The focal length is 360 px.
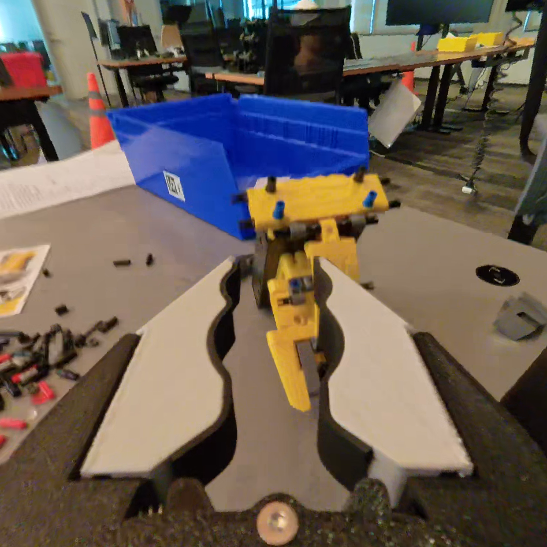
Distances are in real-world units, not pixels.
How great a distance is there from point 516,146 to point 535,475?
3998 millimetres

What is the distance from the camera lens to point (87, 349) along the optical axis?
259 millimetres

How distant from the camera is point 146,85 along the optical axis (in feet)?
14.335

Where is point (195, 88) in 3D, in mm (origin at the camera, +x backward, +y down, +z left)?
(-3885, -1903, 818)

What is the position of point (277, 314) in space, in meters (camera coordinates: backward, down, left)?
(-0.202, 0.025, -0.002)

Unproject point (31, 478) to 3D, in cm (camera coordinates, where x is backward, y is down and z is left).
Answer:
(-5.9, 3.6, 4.2)

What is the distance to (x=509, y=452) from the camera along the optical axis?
63 mm

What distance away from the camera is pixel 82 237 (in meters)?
0.416

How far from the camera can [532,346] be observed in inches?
9.52

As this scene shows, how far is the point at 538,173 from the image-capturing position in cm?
14.4

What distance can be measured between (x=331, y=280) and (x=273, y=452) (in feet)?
0.386

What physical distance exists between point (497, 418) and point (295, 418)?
148 mm

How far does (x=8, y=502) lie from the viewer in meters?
0.056

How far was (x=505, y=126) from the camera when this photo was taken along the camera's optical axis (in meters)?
3.840

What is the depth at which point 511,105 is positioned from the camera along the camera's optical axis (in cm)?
451.2

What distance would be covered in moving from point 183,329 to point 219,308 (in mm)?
13

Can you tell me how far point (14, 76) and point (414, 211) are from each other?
1.705m

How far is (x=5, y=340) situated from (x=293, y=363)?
0.730 feet
